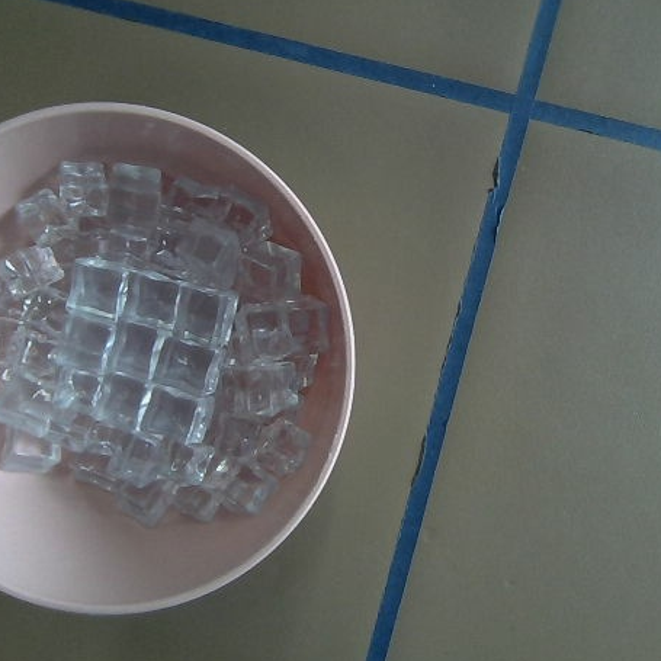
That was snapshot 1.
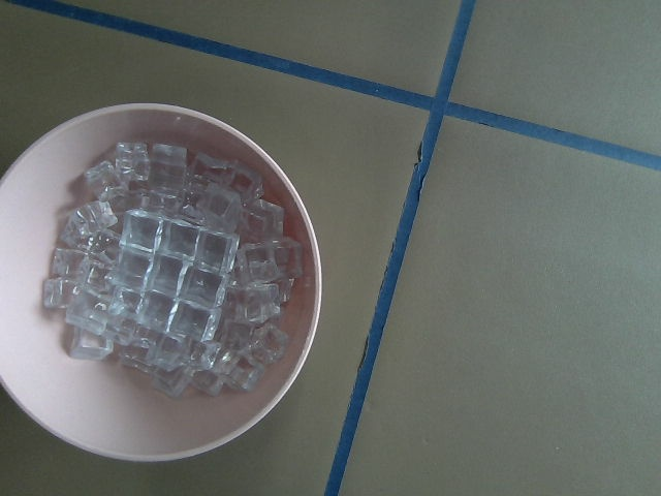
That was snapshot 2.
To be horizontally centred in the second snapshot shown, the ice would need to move right.
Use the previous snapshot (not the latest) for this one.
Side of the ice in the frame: left.
